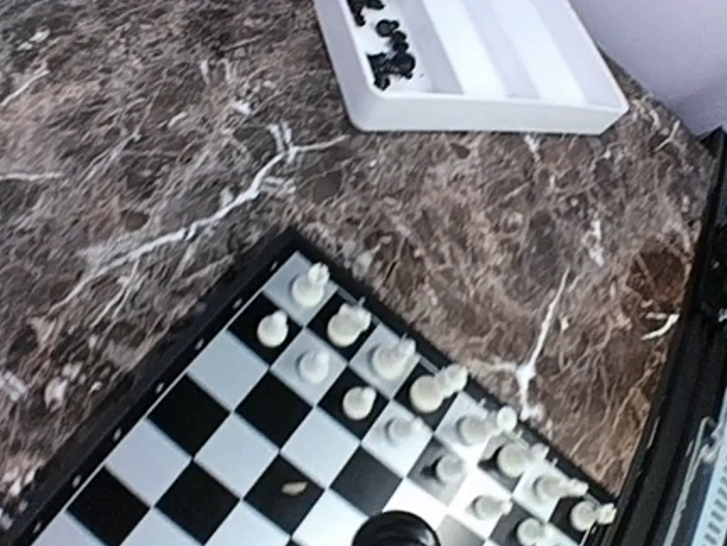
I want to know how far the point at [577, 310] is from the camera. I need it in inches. 16.4 inches
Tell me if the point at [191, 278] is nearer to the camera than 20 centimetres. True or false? False
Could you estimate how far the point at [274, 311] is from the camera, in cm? 31.7 centimetres
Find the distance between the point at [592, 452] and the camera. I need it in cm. 37.1 centimetres
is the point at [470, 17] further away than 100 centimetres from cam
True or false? False
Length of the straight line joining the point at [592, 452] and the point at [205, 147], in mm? 334 millimetres
